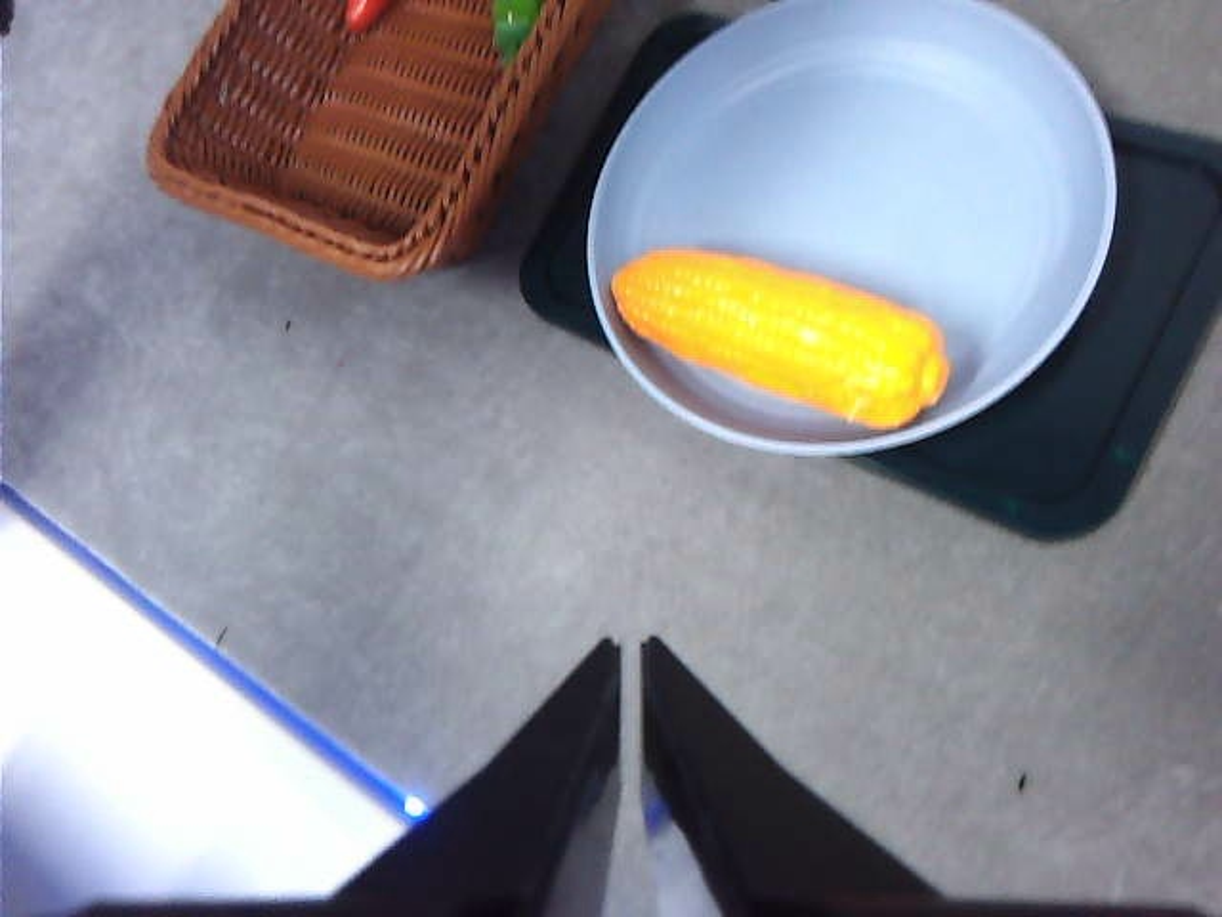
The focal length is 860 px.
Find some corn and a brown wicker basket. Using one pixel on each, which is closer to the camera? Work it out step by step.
Corn: pixel (781, 335), depth ~ 31.2 cm
Brown wicker basket: pixel (365, 144), depth ~ 45.4 cm
Comparison: 31.2 < 45.4
Closer: corn
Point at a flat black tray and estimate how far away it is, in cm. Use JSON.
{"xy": [1127, 383], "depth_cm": 31.3}
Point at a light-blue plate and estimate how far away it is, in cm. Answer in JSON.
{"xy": [917, 134], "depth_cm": 35.9}
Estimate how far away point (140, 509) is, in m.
0.448
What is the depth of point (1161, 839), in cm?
27.6
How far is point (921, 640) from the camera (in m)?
0.314
